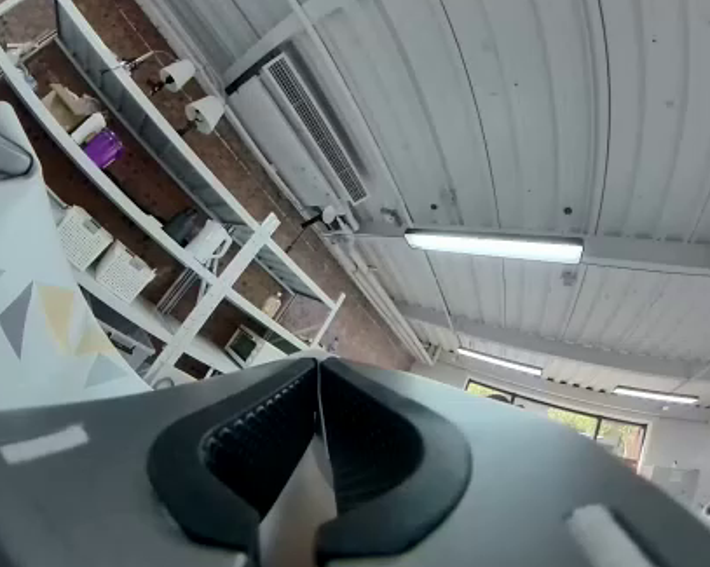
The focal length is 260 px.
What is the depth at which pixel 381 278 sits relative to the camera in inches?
151.53

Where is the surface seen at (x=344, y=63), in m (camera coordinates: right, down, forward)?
(-0.033, -1.392, 1.321)

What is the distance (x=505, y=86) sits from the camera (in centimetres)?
106.8

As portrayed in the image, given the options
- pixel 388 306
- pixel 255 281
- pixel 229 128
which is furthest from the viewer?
pixel 388 306

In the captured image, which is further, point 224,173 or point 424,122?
point 224,173

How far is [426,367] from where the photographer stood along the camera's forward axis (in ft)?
17.494

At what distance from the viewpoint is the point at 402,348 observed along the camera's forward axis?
16.425 ft

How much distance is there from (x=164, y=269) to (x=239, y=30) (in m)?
1.949

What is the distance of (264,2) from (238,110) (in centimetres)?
83.3

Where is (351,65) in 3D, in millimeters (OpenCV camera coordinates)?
(12, -1368, 1317)

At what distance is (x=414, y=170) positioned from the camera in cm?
188.0

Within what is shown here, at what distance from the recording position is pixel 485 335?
3437 mm

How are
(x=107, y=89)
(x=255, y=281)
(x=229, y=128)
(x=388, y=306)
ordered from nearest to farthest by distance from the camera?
(x=107, y=89)
(x=229, y=128)
(x=255, y=281)
(x=388, y=306)

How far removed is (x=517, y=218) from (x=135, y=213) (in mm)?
2437

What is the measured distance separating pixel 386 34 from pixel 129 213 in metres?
1.677

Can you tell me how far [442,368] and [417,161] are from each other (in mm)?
4470

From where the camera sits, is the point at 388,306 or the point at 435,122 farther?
the point at 388,306

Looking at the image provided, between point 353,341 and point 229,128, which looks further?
point 353,341

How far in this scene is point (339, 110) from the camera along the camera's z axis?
1.683 metres

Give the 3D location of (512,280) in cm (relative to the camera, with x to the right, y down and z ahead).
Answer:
(155.8, 0.3, 246.3)

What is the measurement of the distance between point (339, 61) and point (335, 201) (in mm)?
1107

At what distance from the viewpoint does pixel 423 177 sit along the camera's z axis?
6.232 feet

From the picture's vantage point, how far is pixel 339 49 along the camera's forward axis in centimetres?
124.1
